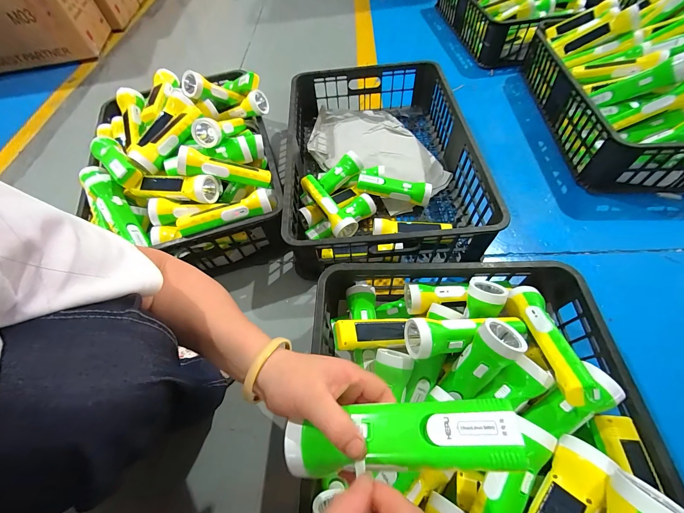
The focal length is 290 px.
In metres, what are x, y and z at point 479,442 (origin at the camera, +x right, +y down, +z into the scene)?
(0.090, 0.123, 0.190)

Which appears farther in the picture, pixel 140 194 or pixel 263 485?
pixel 140 194

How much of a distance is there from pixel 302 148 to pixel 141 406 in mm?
730

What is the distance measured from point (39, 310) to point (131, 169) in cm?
43.5

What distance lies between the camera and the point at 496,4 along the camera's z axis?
3.249 feet

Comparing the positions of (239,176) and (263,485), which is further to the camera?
(239,176)

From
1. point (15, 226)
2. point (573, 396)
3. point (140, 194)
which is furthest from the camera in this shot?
point (140, 194)

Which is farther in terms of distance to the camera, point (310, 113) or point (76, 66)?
point (76, 66)

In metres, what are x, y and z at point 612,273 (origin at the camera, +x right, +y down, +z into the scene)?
(0.555, 0.035, 0.590)

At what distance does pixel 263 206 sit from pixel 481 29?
1.018 metres

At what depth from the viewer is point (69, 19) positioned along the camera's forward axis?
105.5 centimetres

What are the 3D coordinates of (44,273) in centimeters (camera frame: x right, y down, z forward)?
(-19.3, 1.1, 18.7)

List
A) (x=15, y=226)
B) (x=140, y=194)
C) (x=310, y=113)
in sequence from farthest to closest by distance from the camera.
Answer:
(x=310, y=113) > (x=140, y=194) > (x=15, y=226)

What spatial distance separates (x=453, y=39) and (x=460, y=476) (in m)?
1.377

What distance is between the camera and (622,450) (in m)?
0.325

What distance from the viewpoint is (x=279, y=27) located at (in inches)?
49.29

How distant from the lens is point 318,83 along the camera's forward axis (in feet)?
2.607

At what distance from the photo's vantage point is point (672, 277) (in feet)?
1.929

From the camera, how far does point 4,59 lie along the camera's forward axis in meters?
1.085

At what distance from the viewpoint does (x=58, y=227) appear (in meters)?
0.200

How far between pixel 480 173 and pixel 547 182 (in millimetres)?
286

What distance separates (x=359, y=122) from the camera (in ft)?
2.735

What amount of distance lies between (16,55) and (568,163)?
6.280 ft
